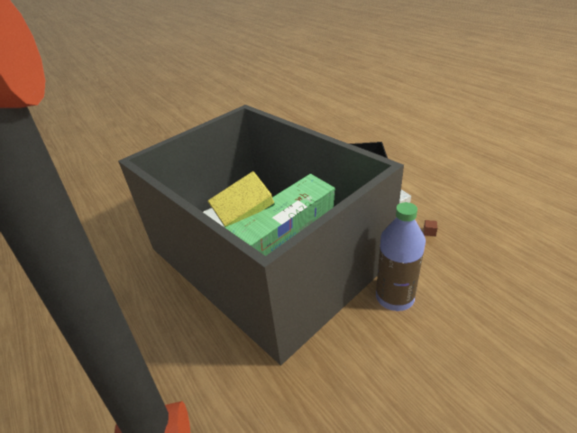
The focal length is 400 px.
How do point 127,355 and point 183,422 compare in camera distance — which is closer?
point 127,355

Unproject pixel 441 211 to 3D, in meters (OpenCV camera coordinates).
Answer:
(0.337, -0.011, 0.884)

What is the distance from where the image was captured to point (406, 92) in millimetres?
1399

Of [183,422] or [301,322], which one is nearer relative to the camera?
[183,422]

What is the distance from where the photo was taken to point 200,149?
82.4 cm

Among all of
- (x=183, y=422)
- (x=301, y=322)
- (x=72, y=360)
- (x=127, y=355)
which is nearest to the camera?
(x=127, y=355)

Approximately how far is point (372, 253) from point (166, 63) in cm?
157.8

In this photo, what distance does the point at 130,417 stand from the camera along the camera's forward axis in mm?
336

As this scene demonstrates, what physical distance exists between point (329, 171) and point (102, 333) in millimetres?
545

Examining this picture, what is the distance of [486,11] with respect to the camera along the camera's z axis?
214.7 cm

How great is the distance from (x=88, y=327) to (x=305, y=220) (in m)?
0.433

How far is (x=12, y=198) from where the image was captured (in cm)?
21.9

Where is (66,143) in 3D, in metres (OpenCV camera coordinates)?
(-0.717, -0.234, 1.291)

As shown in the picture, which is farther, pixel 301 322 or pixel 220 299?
pixel 220 299

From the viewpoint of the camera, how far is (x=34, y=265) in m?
0.244

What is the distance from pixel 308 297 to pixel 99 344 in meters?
0.352

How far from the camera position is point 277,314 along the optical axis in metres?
0.553

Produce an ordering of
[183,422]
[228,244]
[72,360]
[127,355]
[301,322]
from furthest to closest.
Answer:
[72,360], [301,322], [228,244], [183,422], [127,355]

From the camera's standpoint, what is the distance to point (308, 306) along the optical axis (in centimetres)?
60.9

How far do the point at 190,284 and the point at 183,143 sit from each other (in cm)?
27.5

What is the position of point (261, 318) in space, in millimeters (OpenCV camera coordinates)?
(-40, 150, 586)

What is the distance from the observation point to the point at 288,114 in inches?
52.60
